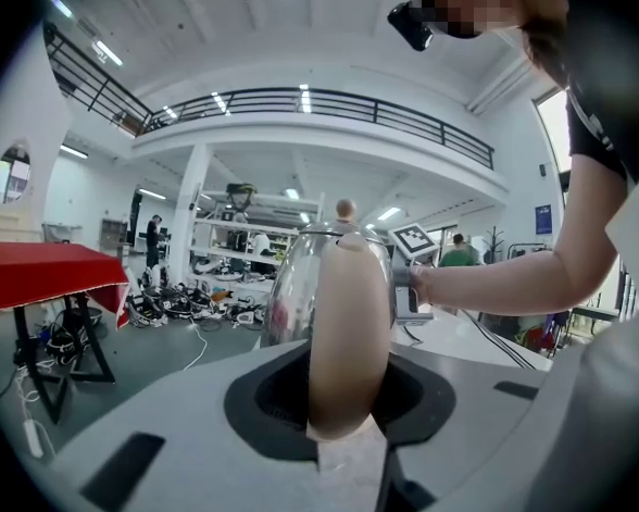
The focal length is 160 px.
(1) Of the handle near x=348, y=339 and pixel x=431, y=122, which lies nearer to the camera? Answer in a sentence. Write None for anything that's not in the picture.
Solution: In the comparison between the handle near x=348, y=339 and pixel x=431, y=122, the closer to the camera is the handle near x=348, y=339.
(2) Taking depth into account, what's the distance between pixel x=284, y=182 and pixel x=215, y=271? Answer in a sentence.
Solution: The real-world distance between pixel x=284, y=182 and pixel x=215, y=271 is approximately 277 cm.
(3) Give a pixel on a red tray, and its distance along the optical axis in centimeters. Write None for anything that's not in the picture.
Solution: None
(4) Pixel x=438, y=149 further away than pixel x=188, y=309?
Solution: yep
